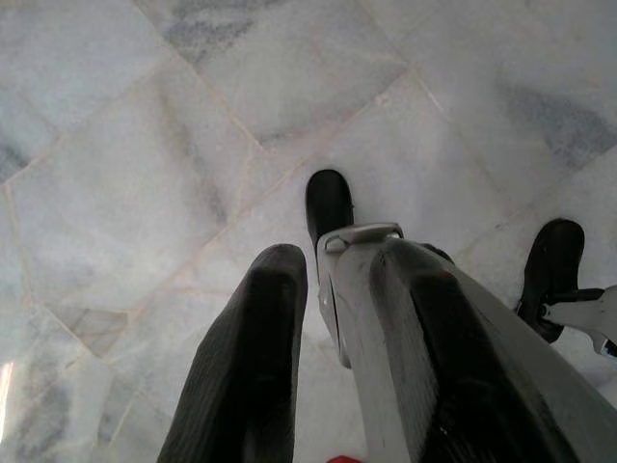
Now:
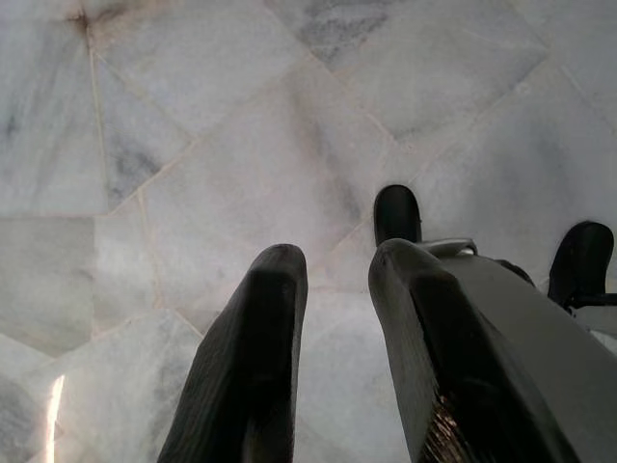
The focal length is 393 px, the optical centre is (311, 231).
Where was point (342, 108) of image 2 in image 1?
[209, 111]
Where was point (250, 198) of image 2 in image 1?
[118, 196]
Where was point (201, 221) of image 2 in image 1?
[69, 217]
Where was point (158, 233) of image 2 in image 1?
[27, 228]
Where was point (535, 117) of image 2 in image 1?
[395, 128]
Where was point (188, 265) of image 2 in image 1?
[57, 261]
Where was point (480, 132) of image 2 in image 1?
[342, 141]
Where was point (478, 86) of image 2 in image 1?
[341, 95]
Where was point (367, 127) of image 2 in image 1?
[233, 131]
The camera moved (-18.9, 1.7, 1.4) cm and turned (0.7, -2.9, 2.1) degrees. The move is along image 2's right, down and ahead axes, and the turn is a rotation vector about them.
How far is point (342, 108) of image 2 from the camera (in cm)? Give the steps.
In image 1: (209, 111)
Lens distortion: small
With the camera's turn undone = (209, 111) rotated by (-0.7, 2.9, -2.1) degrees = (226, 121)
Parallax in x = 226 - 342 = -116 px
Pixels from centre = 226 - 311 = -85 px
Depth = (focal length · move right - pixels from centre · move ahead) / parallax = (393 · (-18.9) - (-85) · 1.4) / (-116) = (-7427.7 - (-119)) / (-116) = -7308.7 / (-116) = 63.0 cm
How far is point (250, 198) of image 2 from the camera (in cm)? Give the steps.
In image 1: (118, 196)
Lens distortion: small
With the camera's turn undone = (118, 196) rotated by (-0.7, 2.9, -2.1) degrees = (141, 208)
Parallax in x = 141 - 250 = -109 px
Pixels from centre = 141 - 311 = -170 px
Depth = (focal length · move right - pixels from centre · move ahead) / parallax = (393 · (-18.9) - (-170) · 1.4) / (-109) = (-7427.7 - (-238)) / (-109) = -7189.7 / (-109) = 66.0 cm
